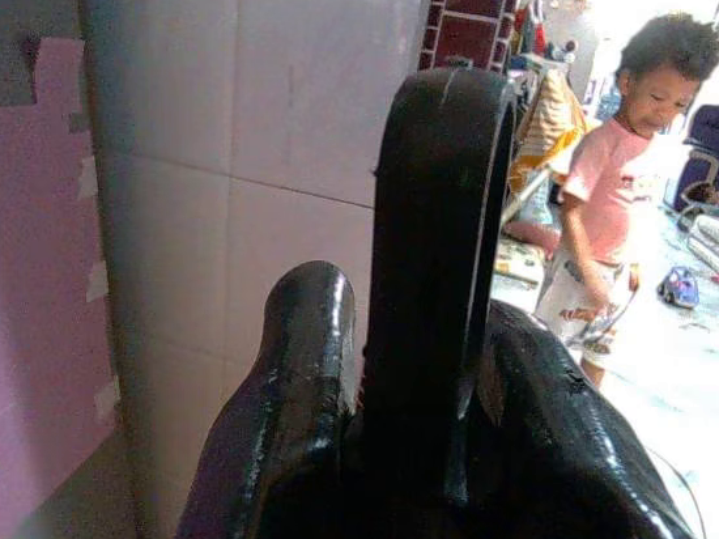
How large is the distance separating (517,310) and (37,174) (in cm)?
45.7

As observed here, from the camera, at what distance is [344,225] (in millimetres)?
538

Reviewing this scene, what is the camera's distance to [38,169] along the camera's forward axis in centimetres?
43.2

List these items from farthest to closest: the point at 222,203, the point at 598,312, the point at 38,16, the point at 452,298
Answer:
the point at 598,312, the point at 222,203, the point at 38,16, the point at 452,298

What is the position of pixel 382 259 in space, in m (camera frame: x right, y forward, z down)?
(0.003, 0.063, -0.001)

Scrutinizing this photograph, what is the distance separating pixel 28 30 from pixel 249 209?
0.24 meters

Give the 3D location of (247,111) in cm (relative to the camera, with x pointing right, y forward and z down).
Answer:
(-10.9, 52.4, -15.4)

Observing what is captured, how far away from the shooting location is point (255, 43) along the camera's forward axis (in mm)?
496

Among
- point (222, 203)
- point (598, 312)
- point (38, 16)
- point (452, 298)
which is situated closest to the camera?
point (452, 298)

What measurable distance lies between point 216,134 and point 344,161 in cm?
13.9

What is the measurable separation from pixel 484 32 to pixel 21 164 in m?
0.38

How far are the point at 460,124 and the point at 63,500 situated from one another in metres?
0.60

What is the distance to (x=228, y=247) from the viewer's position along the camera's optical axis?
1.941 feet

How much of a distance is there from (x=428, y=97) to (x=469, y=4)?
1.373 ft

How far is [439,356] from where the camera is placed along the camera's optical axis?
0.202 ft

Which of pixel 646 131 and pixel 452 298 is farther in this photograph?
pixel 646 131

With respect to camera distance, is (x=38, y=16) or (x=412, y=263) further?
(x=38, y=16)

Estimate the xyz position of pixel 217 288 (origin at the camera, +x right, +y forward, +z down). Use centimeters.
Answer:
(-16.4, 61.8, 2.2)

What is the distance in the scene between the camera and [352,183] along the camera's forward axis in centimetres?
51.8

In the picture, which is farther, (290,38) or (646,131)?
(646,131)

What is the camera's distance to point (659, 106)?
3.414ft

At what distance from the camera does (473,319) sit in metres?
0.07

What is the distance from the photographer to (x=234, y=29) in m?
0.50
